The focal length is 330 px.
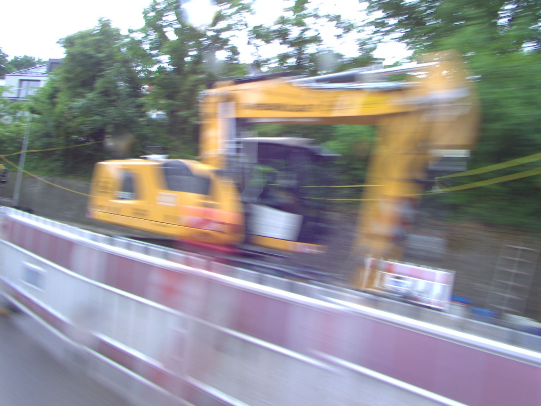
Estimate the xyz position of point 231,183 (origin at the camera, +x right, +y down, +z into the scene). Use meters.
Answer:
(-0.59, -0.29, 5.14)

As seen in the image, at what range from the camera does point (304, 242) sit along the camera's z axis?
5.69 m

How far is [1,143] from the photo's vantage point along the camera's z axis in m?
19.6

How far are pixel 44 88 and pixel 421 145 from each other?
19.5 metres

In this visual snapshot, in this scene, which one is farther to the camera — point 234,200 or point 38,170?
point 38,170

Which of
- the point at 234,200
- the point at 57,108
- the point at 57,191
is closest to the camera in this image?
the point at 234,200

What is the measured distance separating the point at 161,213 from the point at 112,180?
1.71m

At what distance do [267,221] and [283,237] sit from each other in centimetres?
45

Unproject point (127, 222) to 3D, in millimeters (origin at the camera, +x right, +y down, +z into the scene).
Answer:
(-2331, 309, 5530)

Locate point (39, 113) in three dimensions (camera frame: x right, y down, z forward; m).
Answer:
(-11.44, -4.26, 17.09)

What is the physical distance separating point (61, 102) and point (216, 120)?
12585 mm

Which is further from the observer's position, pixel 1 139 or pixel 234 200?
pixel 1 139

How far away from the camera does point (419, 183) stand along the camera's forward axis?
12.4 feet

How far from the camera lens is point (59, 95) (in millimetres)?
15498

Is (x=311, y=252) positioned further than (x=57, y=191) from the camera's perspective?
No

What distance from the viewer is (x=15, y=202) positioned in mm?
17032

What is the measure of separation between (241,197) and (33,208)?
15.7 m

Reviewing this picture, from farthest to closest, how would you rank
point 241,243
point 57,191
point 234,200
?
point 57,191 > point 241,243 > point 234,200

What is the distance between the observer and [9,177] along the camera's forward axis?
59.0 ft

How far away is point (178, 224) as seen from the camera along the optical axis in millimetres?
4740

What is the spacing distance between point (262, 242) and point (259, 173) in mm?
1409

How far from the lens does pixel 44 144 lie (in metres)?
16.4

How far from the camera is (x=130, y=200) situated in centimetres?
560
